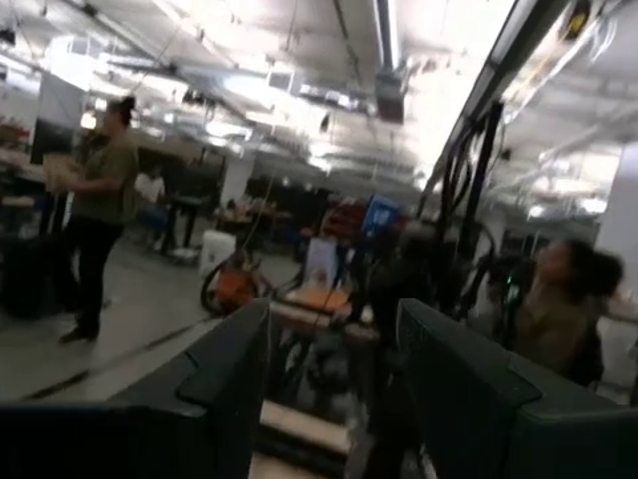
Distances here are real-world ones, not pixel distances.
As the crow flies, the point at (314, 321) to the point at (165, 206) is 4564 millimeters.
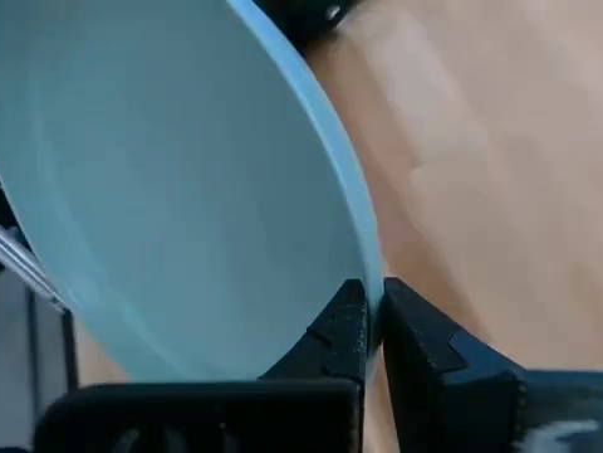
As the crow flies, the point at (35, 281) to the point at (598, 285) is 547 millimeters.
